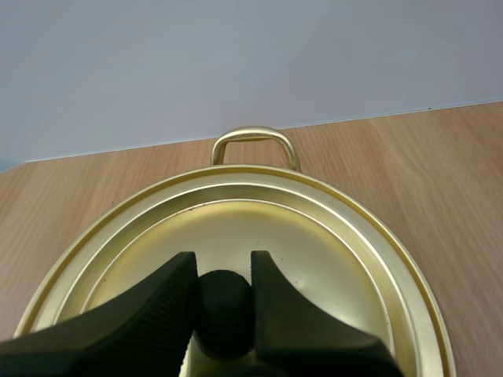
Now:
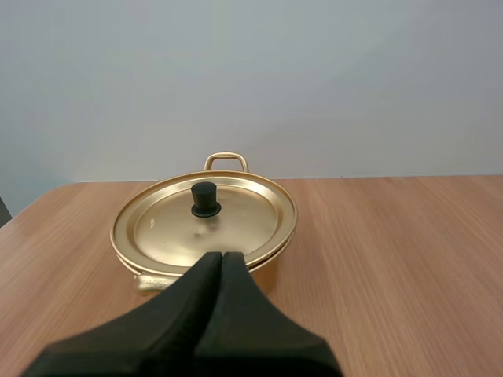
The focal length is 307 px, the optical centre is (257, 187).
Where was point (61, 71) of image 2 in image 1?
out of view
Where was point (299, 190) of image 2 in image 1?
[364, 146]
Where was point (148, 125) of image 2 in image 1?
[96, 63]
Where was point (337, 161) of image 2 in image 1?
[427, 85]
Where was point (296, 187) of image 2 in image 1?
[359, 139]
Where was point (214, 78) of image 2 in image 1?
out of view
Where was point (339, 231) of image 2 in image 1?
[456, 241]
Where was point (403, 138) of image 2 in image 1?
out of view
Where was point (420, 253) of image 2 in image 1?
out of view
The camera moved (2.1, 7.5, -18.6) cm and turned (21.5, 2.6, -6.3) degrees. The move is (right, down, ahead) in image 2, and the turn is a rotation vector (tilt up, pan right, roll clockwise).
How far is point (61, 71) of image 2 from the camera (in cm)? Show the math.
Match in image 1: out of view, so can't triangulate
Depth by eye ~ 42.6 cm
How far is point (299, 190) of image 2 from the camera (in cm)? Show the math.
Match in image 1: (364, 146)
Lens distortion: small
Corrected for the turn = (364, 146) rotated by (-21.5, -2.6, 6.3) degrees = (349, 274)
Disparity in y = 274 - 190 = 84 px
Pixels from centre = 274 - 187 = 87 px
Depth = (focal length * move down - pixels from centre * move ahead) / disparity = (307 * 7.5 - 87 * (-18.6)) / 84 = (2302.5 - (-1618.2)) / 84 = 3920.7 / 84 = 46.7 cm
